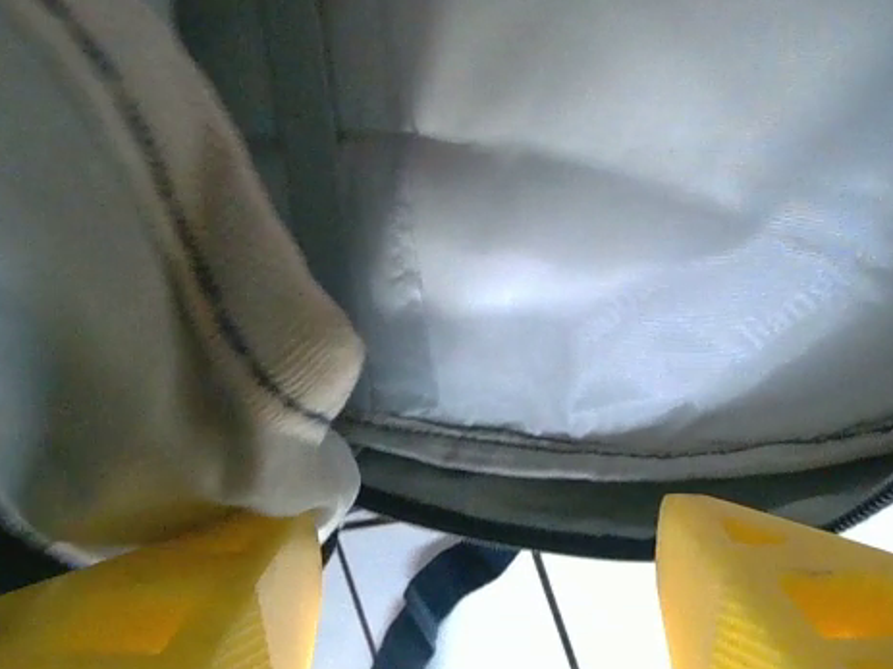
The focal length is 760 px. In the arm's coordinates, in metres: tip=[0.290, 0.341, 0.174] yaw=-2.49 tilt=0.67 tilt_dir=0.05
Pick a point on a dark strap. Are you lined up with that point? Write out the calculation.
Dark strap: pixel (465, 567)
Where the gripper would land if lowered vertically: (770, 332)
Error right in the image: about -0.115 m
Error up in the image: about -0.106 m
Image right, in the arm's axes = (cos(yaw), sin(yaw)) = (cos(-2.49), sin(-2.49)) = (-0.795, -0.606)
Image up, in the arm's axes = (-sin(yaw), cos(yaw)) = (0.606, -0.795)
Move = error right * image right + error up * image up = -0.115 * (-0.795, -0.606) + (-0.106) * (0.606, -0.795) = (0.027, 0.154) m
Goal = tip + move = (0.290, 0.341) + (0.027, 0.154) = (0.317, 0.495) m
Distance to move = sqrt(0.027^2 + 0.154^2) = 0.156 m
Lined up (within 0.02 m)? 0.156 >= 0.02, so no
